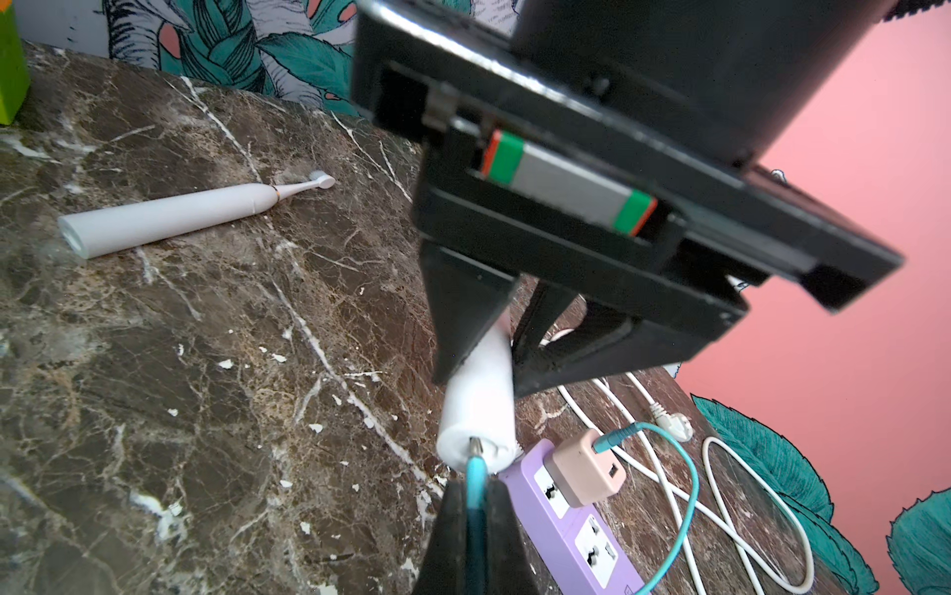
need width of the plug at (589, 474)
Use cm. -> 5.0 cm
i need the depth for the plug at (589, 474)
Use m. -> 0.241 m
